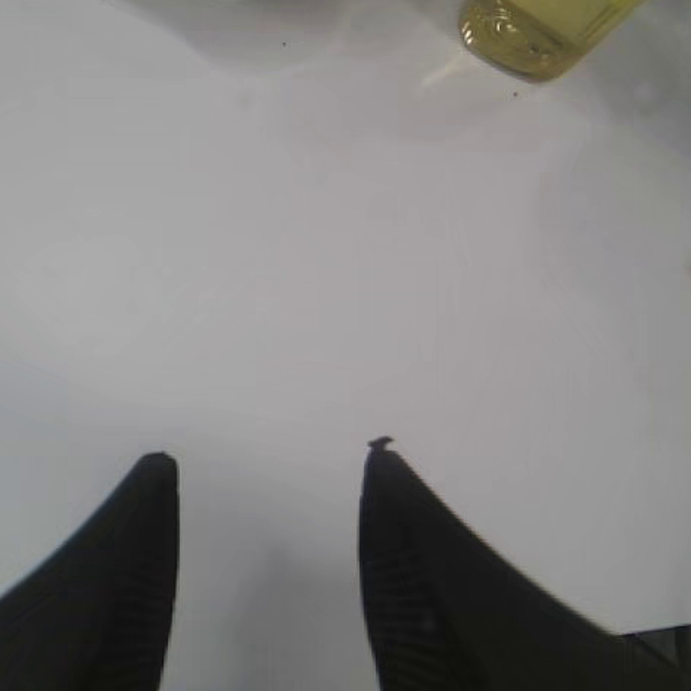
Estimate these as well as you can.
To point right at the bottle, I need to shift 12.2 cm to the right and 7.4 cm up.
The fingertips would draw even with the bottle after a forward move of 25.9 cm.
